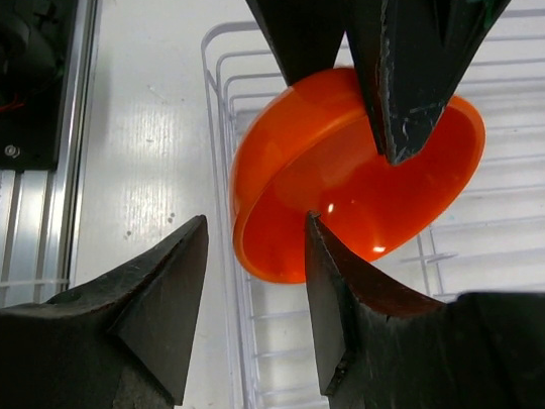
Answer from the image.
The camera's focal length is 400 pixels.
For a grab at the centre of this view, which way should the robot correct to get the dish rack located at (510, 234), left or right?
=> right
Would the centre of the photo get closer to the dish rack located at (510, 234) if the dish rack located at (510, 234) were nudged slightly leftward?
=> yes
